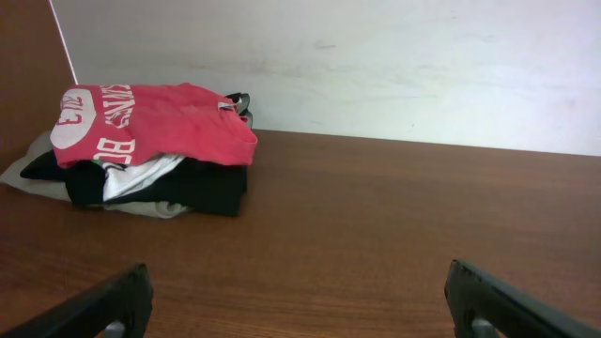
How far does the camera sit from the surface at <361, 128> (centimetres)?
roughly 61.9cm
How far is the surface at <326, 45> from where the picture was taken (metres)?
roughly 0.552m
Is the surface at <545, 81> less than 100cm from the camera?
yep
